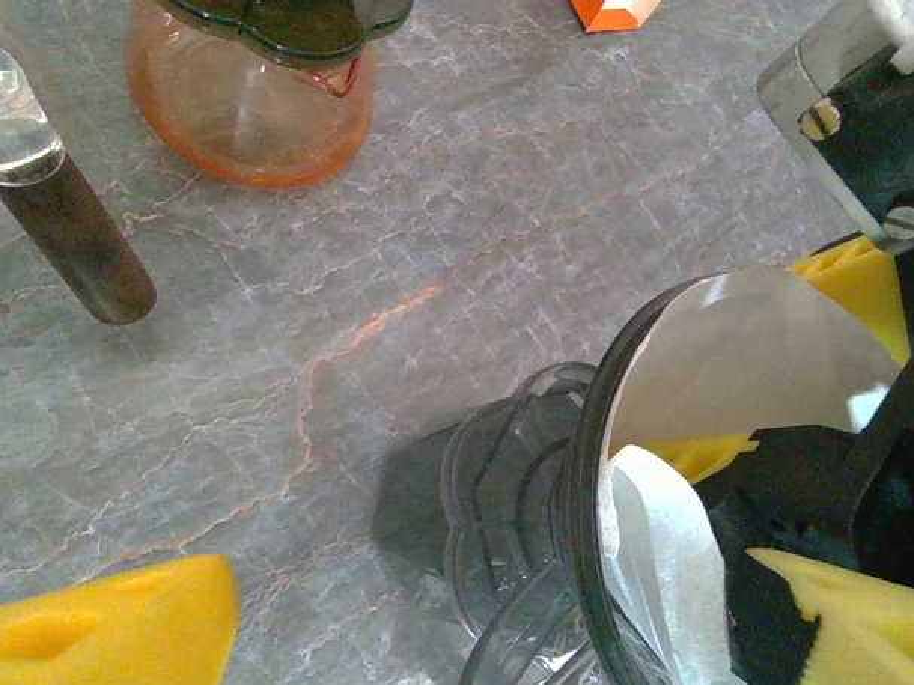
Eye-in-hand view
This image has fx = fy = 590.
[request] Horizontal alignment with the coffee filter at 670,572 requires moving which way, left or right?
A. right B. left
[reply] A
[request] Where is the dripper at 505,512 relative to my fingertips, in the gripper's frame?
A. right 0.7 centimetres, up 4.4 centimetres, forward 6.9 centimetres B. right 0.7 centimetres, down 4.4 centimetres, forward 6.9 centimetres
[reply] B
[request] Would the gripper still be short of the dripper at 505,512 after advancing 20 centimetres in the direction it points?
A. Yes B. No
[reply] B
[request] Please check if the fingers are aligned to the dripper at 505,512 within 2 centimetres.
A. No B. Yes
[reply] A
